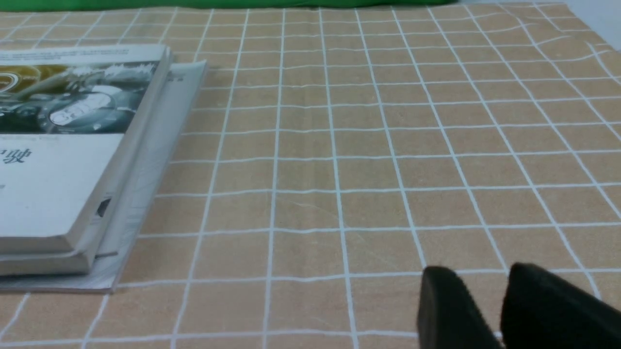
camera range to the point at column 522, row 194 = 35 cm.
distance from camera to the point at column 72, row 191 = 29 cm.
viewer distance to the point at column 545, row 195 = 35 cm.
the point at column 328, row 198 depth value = 35 cm.
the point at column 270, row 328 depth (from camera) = 26 cm.
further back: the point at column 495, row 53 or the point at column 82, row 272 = The point at column 495, row 53.
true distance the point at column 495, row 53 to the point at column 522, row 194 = 26 cm.
